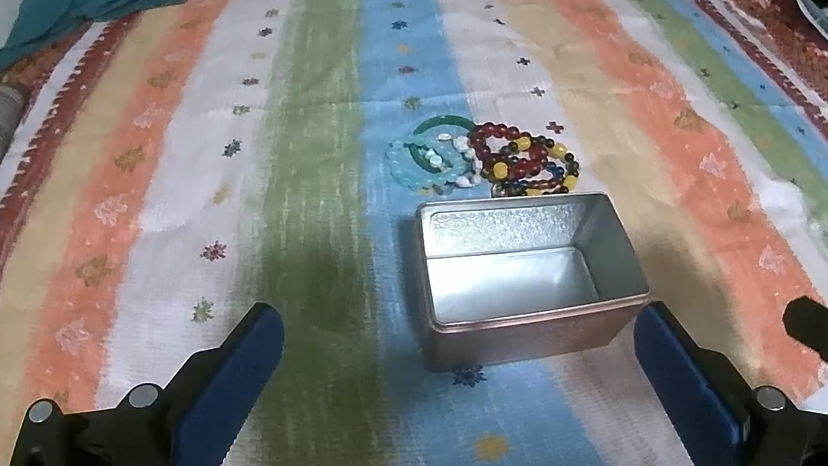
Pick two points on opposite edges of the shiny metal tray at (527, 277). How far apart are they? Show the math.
True span ≈ 11.0 cm
Edges: (526, 198), (538, 357)
Span in pixels = sqrt((538 - 526)^2 + (357 - 198)^2) = 159 px
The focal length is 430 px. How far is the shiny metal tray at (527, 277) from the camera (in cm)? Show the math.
Distance from the camera = focal length * true span / span in pixels = 430 * 11.0 / 159 = 29.7 cm
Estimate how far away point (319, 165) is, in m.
0.379
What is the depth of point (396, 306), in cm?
29.6
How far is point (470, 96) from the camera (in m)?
0.465
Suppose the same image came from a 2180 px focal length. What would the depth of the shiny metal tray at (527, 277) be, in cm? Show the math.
Distance from the camera = focal length * true span / span in pixels = 2180 * 11.0 / 159 = 150.8 cm
